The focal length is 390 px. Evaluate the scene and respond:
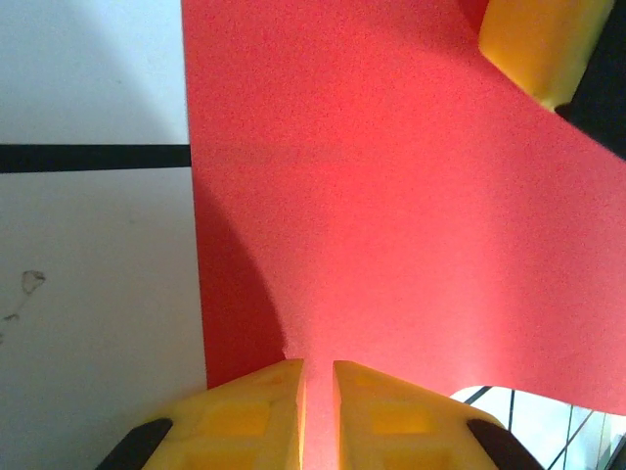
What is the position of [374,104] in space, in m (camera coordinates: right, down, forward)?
(0.015, -0.032, 0.093)

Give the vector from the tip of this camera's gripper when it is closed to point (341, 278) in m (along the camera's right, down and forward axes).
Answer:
(0.006, -0.024, 0.004)

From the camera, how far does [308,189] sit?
0.284 ft

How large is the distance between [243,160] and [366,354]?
0.066 m

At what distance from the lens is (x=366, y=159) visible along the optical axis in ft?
0.313

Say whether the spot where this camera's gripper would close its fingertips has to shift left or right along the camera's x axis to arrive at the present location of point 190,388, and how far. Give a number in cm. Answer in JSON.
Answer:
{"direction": "left", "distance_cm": 2.5}

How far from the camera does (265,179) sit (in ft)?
0.261

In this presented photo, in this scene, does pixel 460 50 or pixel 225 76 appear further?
pixel 460 50

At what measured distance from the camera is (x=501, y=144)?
0.124m

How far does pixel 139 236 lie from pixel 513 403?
19.8cm

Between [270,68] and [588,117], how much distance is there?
0.059 metres

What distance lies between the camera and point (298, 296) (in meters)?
0.091

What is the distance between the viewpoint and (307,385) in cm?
9.9

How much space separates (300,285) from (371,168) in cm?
3.4

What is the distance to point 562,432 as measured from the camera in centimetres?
25.7

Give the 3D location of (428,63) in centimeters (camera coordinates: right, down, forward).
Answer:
(3.1, -4.6, 10.1)

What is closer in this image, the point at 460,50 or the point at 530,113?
the point at 460,50

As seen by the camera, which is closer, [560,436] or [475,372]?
[475,372]

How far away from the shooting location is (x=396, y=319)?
0.115 metres

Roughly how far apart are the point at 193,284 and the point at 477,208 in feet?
0.309

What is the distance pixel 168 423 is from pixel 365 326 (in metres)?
0.059

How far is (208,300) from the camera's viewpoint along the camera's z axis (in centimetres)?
7.7

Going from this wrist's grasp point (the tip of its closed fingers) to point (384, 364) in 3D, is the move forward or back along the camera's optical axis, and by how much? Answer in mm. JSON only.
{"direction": "forward", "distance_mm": 23}

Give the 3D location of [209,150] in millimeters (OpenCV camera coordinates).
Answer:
(-19, -16, 71)

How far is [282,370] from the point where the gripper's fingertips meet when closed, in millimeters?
14

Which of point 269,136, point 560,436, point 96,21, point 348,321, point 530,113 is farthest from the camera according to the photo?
point 560,436

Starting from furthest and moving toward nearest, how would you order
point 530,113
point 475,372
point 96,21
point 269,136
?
1. point 475,372
2. point 530,113
3. point 269,136
4. point 96,21
